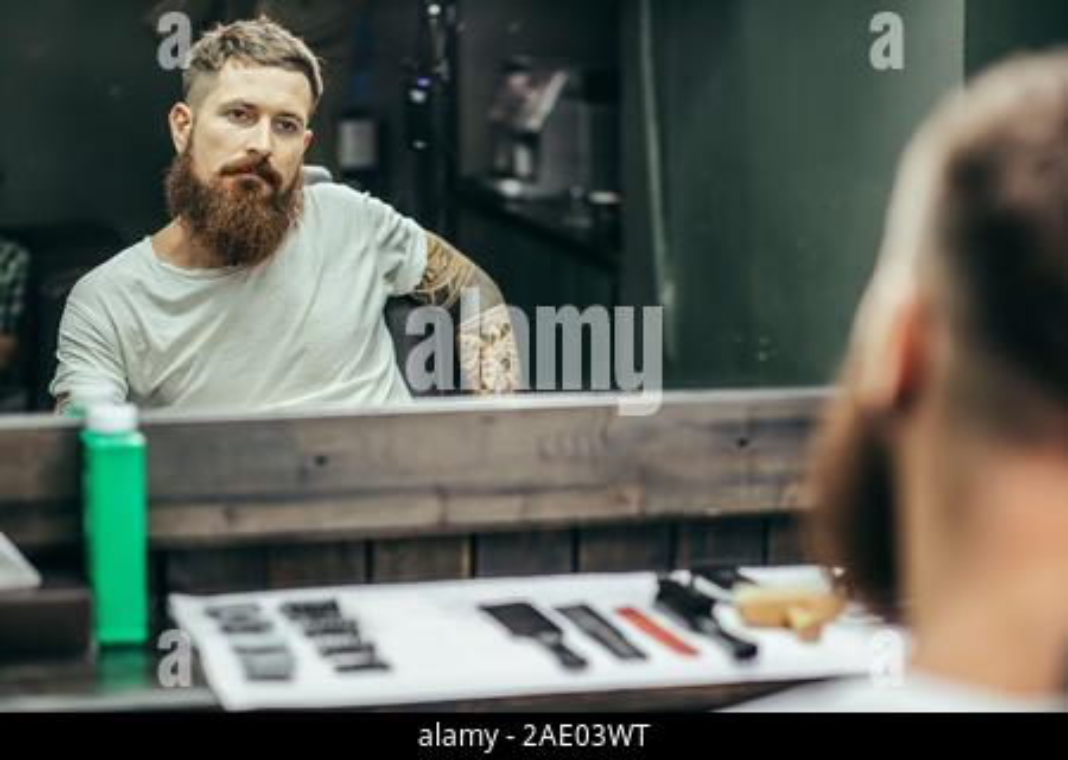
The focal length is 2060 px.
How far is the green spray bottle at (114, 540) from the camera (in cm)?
232.8
